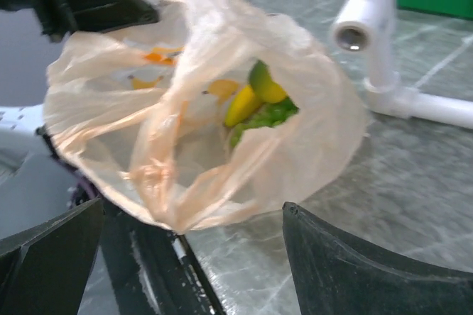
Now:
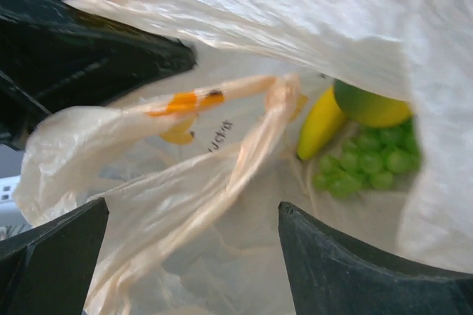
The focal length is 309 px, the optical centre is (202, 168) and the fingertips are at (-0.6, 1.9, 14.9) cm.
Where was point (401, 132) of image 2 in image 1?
[285, 110]
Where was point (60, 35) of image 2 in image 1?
out of view
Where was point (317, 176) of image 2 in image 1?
[233, 137]
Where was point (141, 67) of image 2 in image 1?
[130, 13]
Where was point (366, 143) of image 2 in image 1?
[264, 115]
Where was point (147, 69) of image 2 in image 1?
[133, 16]
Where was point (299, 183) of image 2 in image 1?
[222, 142]
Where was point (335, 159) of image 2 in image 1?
[245, 125]
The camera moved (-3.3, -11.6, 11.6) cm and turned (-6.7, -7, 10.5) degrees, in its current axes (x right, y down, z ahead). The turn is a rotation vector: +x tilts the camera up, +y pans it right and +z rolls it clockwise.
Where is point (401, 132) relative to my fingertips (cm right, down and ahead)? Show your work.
Match in image 1: (285, 110)
Lens distortion: small
Without the rotation = (285, 110) rotated by (6.7, 7, -10.5) degrees = (314, 49)
Shift in x = 314 - 401 = -87 px
Pixels from centre = 314 - 202 = 112 px
Depth = (focal length · move right - pixels from centre · move ahead) / shift = (309 · (-3.3) - 112 · 11.6) / (-87) = (-1019.7 - 1299.2) / (-87) = -2318.9 / (-87) = 26.7 cm
Right of the camera ≈ 17.4 cm
Down from the camera ≈ -3.2 cm
From the fingertips = (right, down, depth) - fingertips = (17.4, -3.2, 26.7) - (-0.6, 1.9, 14.9) = (18.0, -5.1, 11.8) cm
Would closing now pinch that exact spot? no
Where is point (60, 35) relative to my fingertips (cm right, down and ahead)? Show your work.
Match in image 1: out of view, so can't triangulate
Depth ≈ 13.2 cm
Right of the camera = (x - centre x) · depth / focal length = (60 - 202) · 13.2 / 309 = -6.1 cm
Down from the camera = (y - centre y) · depth / focal length = (35 - 168) · 13.2 / 309 = -5.7 cm
From the fingertips = (right, down, depth) - fingertips = (-6.1, -5.7, 13.2) - (-0.6, 1.9, 14.9) = (-5.5, -7.6, -1.7) cm
Would closing now pinch that exact spot? no
